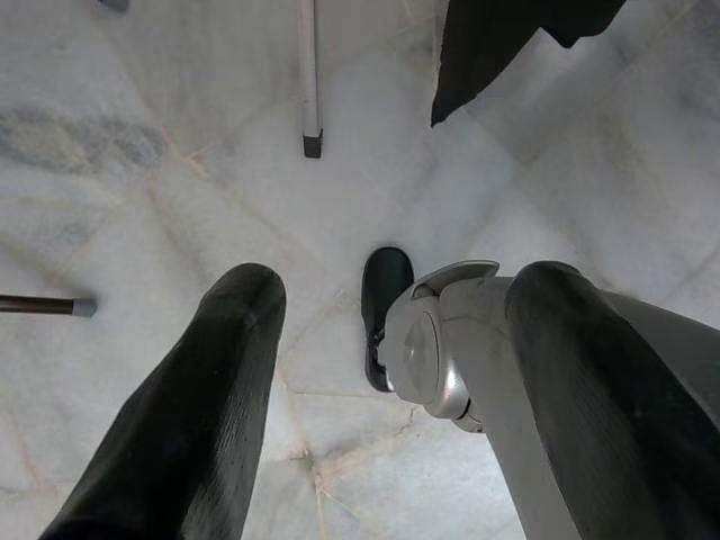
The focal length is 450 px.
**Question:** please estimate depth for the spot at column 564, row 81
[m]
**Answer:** 0.632 m.

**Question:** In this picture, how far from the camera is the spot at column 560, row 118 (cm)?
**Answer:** 62.8 cm.

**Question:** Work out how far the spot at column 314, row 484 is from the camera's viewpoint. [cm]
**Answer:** 63.7 cm.

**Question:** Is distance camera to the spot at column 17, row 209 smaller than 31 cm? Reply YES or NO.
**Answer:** NO.

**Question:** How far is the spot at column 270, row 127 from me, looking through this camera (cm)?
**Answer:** 61.1 cm.

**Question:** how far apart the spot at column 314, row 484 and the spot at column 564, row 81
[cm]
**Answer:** 67.6 cm.

